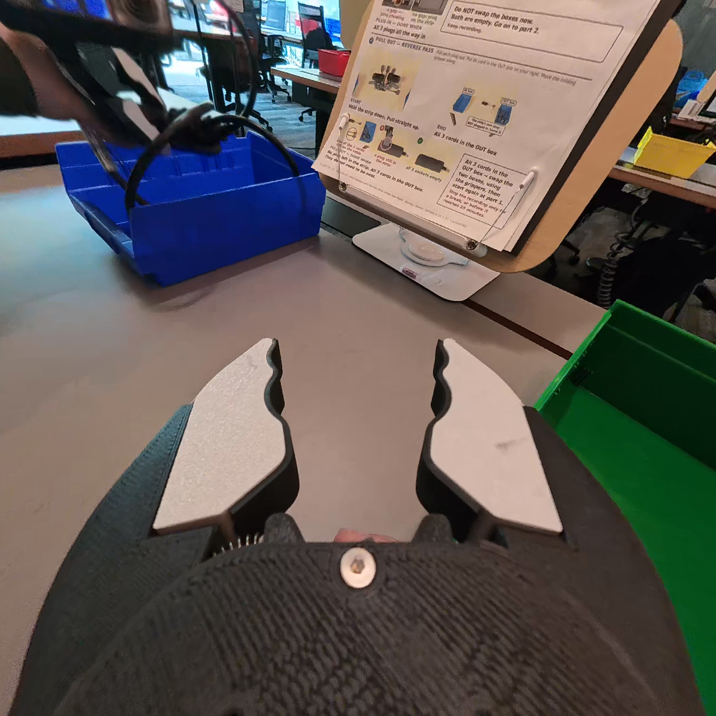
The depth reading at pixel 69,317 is 325mm.
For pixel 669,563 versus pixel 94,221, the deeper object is pixel 94,221.
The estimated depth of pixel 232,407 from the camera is 88mm.
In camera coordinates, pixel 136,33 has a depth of 252mm.
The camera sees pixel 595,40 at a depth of 276mm.
